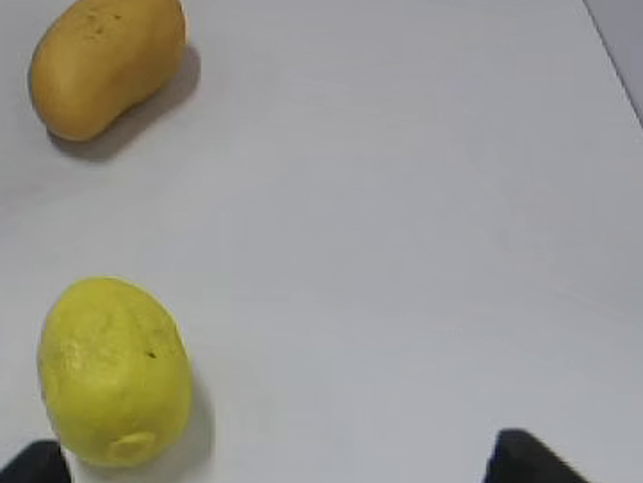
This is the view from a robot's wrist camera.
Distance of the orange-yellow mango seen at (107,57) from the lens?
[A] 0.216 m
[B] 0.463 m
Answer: [B] 0.463 m
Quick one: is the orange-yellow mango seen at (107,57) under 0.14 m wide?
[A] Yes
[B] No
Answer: [A] Yes
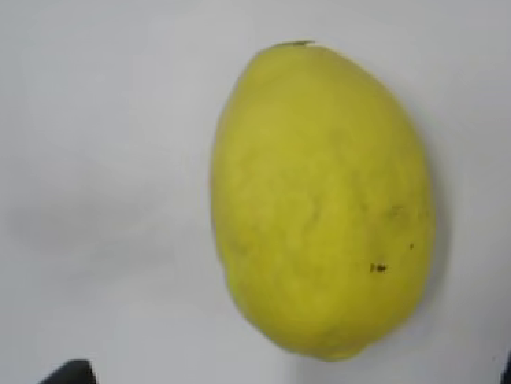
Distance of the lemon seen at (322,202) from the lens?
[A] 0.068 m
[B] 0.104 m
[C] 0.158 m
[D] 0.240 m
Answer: [C] 0.158 m
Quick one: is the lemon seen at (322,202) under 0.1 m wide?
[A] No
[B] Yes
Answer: [B] Yes
